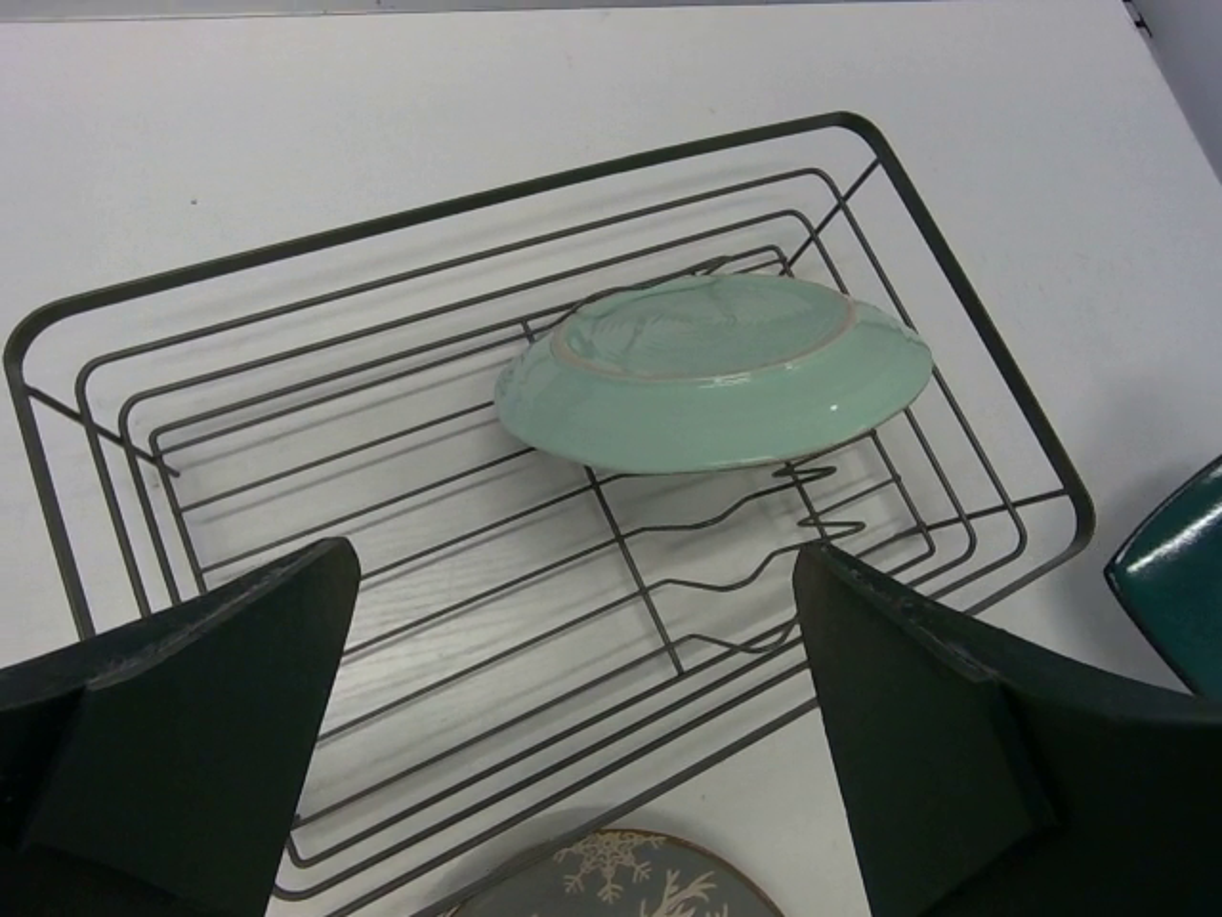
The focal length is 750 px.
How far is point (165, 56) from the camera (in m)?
0.428
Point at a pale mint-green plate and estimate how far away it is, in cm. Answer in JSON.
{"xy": [694, 373], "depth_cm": 28.3}
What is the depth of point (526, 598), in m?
0.384
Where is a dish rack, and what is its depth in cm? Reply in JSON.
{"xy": [575, 639], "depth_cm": 38.4}
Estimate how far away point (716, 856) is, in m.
0.350
